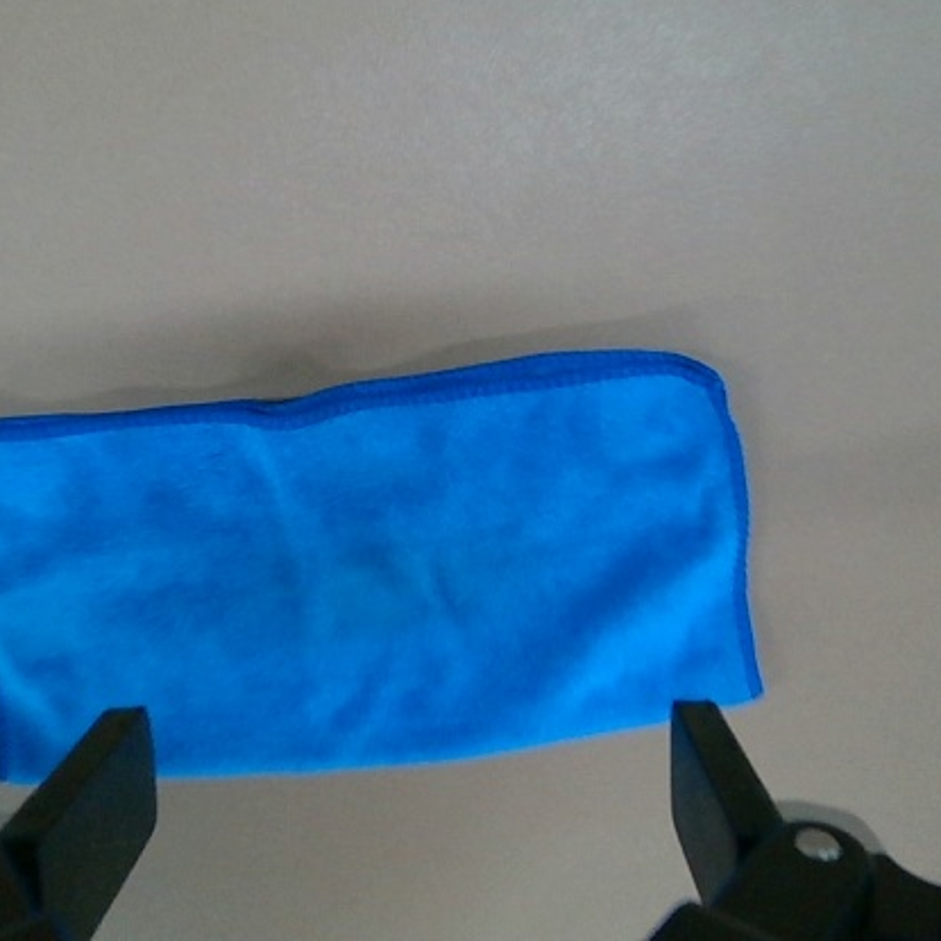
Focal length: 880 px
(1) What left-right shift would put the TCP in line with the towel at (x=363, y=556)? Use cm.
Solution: 2.7 cm left
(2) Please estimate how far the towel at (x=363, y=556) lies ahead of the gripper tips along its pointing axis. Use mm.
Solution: about 162 mm
